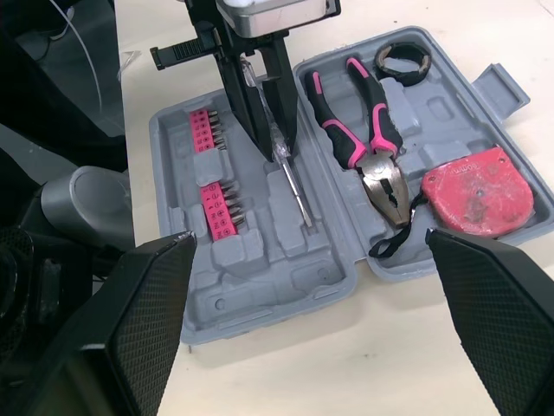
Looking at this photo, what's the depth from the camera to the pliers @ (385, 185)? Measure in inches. about 9.1 in
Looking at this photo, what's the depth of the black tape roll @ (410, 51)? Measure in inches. about 11.3 in
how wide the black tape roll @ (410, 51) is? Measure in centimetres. about 4.4 cm
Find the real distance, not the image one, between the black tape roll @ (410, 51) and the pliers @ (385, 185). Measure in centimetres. about 13.6 cm
